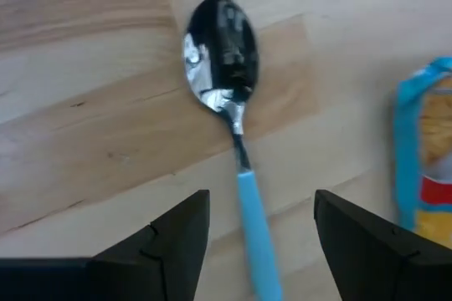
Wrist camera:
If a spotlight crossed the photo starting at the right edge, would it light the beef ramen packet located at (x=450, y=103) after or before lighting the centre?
before
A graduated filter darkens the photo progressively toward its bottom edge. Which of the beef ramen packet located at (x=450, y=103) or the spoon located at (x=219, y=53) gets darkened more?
the beef ramen packet
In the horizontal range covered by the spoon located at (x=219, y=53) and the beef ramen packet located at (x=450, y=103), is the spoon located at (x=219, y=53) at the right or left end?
left
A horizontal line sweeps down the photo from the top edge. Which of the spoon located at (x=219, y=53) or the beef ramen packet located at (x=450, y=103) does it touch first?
the spoon
